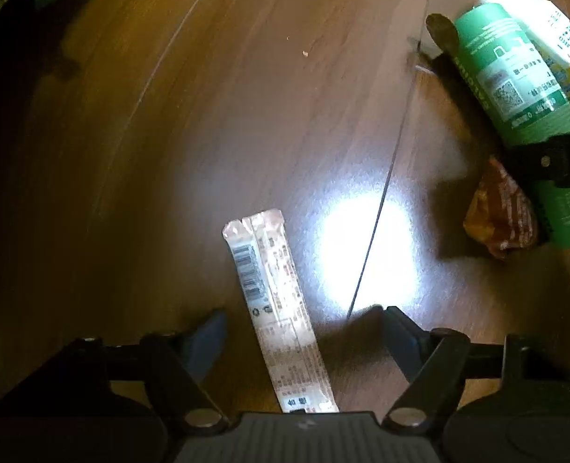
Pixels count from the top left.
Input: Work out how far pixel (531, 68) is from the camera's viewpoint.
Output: ~5.0 inches
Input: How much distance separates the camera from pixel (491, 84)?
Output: ~5.7 inches
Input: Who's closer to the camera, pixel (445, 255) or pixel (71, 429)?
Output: Pixel (71, 429)
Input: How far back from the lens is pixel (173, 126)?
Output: ~6.2 inches
